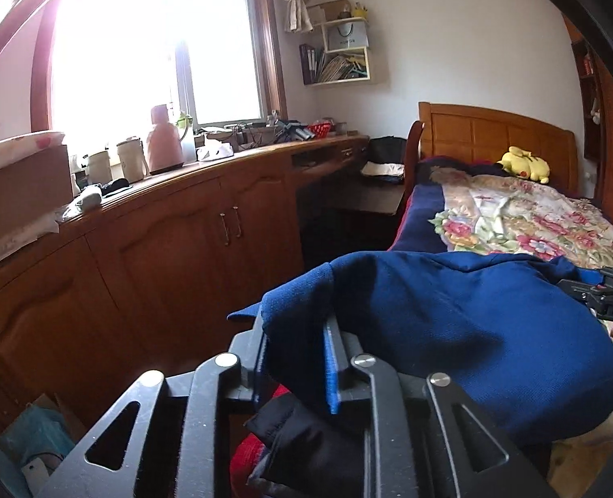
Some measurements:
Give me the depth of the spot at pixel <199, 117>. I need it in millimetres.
1092 millimetres, roughly.
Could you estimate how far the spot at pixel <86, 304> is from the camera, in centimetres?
Roughly 33.8 centimetres.
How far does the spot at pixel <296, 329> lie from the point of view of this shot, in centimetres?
It's 9.4 centimetres away.
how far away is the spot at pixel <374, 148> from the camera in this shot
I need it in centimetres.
About 172.7 centimetres from the camera.
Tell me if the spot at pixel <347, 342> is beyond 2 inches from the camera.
yes
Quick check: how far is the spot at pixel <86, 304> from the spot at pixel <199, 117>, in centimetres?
110.2 centimetres
